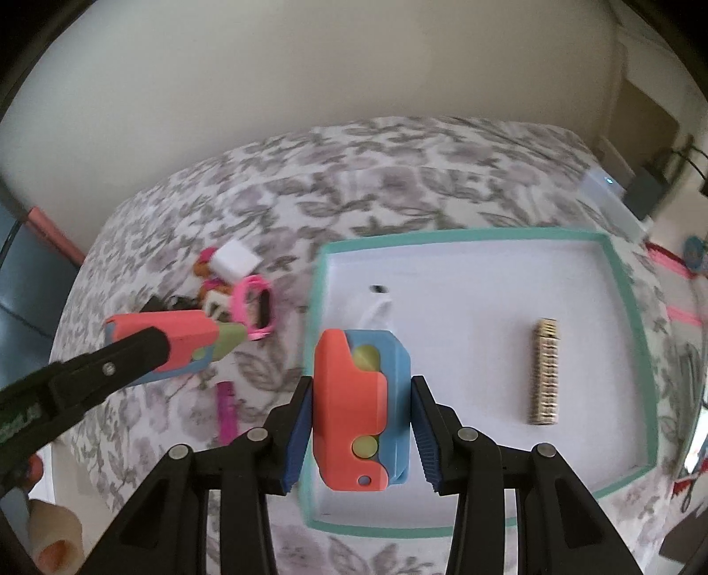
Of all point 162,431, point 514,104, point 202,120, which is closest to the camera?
point 162,431

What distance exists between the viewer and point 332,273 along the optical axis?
25.2 cm

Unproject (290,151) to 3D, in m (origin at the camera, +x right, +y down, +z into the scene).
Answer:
(-0.113, -0.266, 0.385)

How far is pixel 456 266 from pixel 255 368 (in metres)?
0.205

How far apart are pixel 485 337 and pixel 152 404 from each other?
0.358 metres

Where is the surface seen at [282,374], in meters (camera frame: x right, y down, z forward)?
(-0.067, 0.054, 0.227)

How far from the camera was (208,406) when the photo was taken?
0.745ft

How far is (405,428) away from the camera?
101 millimetres

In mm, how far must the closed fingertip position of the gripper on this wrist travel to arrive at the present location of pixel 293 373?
113

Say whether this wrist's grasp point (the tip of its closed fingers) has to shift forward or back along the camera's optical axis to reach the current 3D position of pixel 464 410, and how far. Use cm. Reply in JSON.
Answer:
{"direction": "forward", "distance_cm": 5.1}

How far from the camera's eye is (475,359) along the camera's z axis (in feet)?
0.639

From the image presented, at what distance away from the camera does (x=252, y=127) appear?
433 millimetres

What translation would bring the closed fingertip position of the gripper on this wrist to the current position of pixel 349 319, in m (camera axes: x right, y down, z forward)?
(-0.007, -0.032, 0.053)

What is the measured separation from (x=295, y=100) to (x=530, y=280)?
48.8 centimetres

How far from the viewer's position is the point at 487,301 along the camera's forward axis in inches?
8.32

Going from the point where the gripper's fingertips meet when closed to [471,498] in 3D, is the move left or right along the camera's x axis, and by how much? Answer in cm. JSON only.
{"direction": "right", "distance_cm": 2.6}

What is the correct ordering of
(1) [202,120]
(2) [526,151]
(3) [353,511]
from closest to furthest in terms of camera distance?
(3) [353,511]
(2) [526,151]
(1) [202,120]

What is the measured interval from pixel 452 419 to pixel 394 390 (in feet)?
0.088

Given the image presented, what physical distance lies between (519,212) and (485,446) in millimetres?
268

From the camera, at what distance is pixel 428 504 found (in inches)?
6.15

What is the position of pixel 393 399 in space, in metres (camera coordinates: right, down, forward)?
(0.013, 0.034, 0.102)

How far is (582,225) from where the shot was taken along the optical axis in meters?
0.222

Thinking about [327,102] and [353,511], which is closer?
[353,511]

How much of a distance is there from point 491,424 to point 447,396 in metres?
0.041

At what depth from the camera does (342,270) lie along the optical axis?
25.3 cm

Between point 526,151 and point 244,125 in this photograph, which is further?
point 244,125

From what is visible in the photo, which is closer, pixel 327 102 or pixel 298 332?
pixel 298 332
